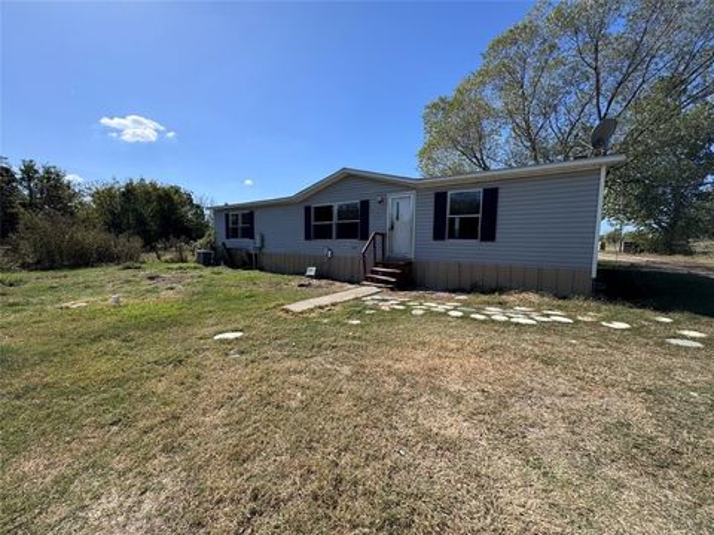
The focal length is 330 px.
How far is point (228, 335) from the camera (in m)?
4.184
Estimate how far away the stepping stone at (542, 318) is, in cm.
509.0
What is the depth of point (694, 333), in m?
4.348
